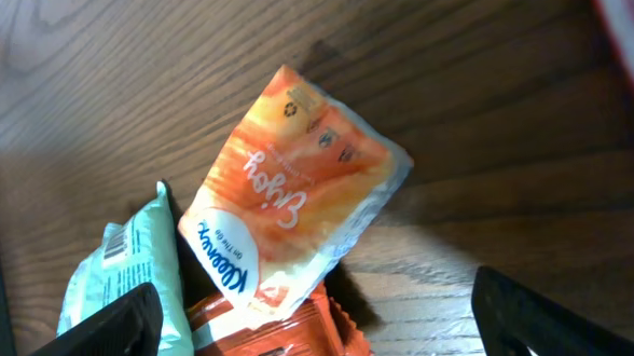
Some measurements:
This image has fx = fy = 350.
Is the point at (426, 56) more distant from the camera than 27 cm?
No.
How far does the camera sit from the point at (467, 289) in centimetres? Leave out the unit.
11.2
Please estimate how far the point at (194, 145) lies from the point at (7, 152). [centimetres] Leave out the unit.
28.8
So is the point at (11, 133) further from the camera than 18 cm, would you say?
Yes.
Camera-to-point at (7, 152) range in centimetres? Leave out the unit.
33.4
Estimate the camera's range to the point at (194, 145). [centimetres] Leave out the unit.
17.9
Distance from camera: which is greater, the point at (563, 281) or the point at (105, 180)?
point at (105, 180)
Not the pixel distance, the real one: how far is the point at (426, 56) from the point at (11, 133) in centimetres? Leave out the unit.
39.1
